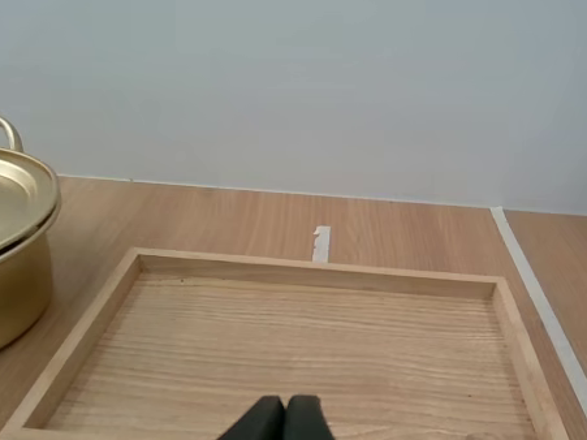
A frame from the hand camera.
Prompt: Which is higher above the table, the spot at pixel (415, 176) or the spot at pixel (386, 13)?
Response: The spot at pixel (386, 13)

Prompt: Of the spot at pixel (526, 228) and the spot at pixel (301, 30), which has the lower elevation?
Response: The spot at pixel (526, 228)

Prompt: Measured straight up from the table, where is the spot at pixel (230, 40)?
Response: 132 millimeters

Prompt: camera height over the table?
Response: 219 millimeters

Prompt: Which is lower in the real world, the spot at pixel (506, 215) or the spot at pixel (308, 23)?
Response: The spot at pixel (506, 215)

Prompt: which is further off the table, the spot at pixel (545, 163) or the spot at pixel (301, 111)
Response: The spot at pixel (301, 111)

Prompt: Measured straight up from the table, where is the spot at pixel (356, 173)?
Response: 25 millimeters

